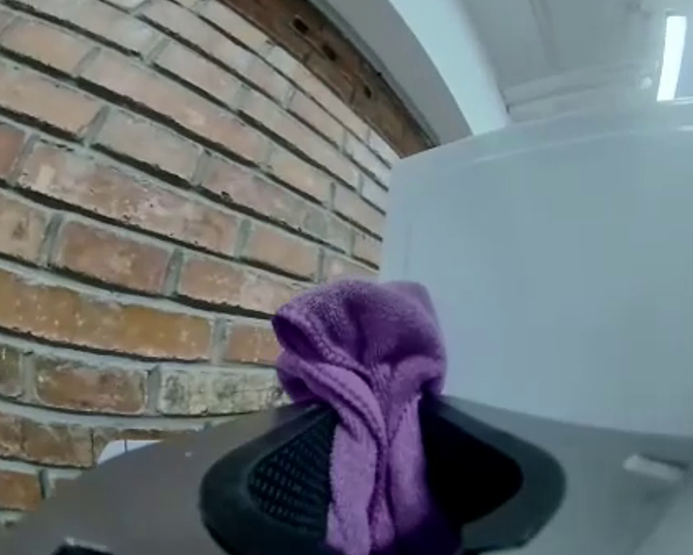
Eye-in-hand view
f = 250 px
The camera sees the surface at (x=149, y=354) at a depth of 20.2 cm.
Seen from the camera, of the surface at (x=343, y=259) and the purple cloth at pixel (x=372, y=400) the further one is the surface at (x=343, y=259).
The distance of the purple cloth at pixel (x=372, y=400) from the surface at (x=366, y=451) is about 2.0 cm.
Measured point to point, the surface at (x=480, y=153) and the surface at (x=493, y=146) are 0.8 cm apart.
